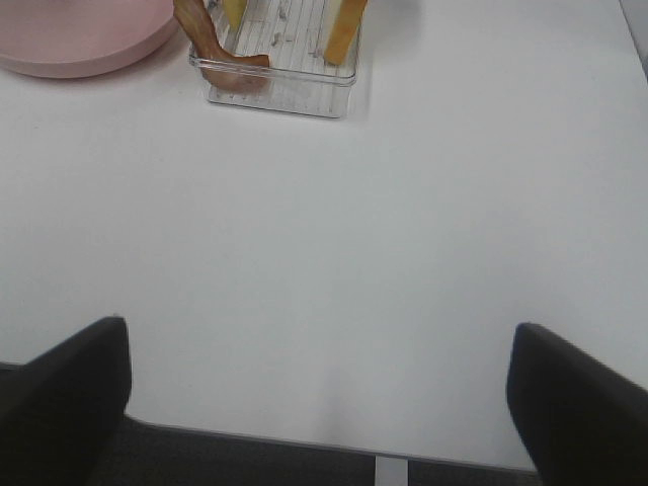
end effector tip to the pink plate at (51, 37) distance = 45.0 centimeters.
